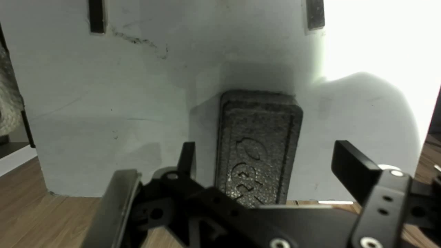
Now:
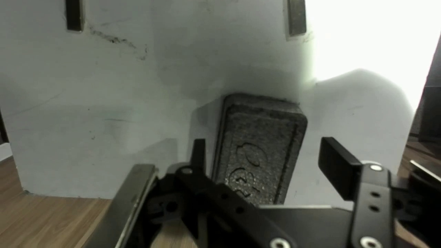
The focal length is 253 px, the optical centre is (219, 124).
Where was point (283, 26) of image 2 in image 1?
[302, 21]
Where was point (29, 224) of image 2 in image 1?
[46, 229]
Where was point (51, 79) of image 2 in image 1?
[74, 82]
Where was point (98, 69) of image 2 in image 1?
[120, 70]
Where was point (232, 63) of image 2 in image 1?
[251, 59]
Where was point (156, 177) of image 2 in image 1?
on the gripper
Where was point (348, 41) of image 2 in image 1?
[368, 33]
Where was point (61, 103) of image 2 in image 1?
[84, 104]
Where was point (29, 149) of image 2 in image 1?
[53, 151]
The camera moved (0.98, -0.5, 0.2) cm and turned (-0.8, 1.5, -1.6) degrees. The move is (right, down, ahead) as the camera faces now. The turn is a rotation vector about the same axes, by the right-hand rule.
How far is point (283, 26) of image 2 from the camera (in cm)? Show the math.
Same point in image 1: (302, 21)
Lens distortion: small
Corrected for the turn = (302, 21) rotated by (0.8, -1.5, 1.6) degrees = (298, 20)
Disparity in x = 298 - 283 = 15 px
Pixels from centre = 298 - 219 = 79 px
Depth = (focal length * move right - pixels from centre * move ahead) / disparity = (253 * 0.98 - 79 * 0.2) / 15 = (247.94 - 15.8) / 15 = 232.14 / 15 = 15.5 cm
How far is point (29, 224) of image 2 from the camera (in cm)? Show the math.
Same point in image 1: (46, 229)
Lens distortion: small
Corrected for the turn = (46, 229) rotated by (0.8, -1.5, 1.6) degrees = (34, 222)
Disparity in x = 34 - 29 = 5 px, too small to triangulate
Estimated depth ≈ 52.8 cm
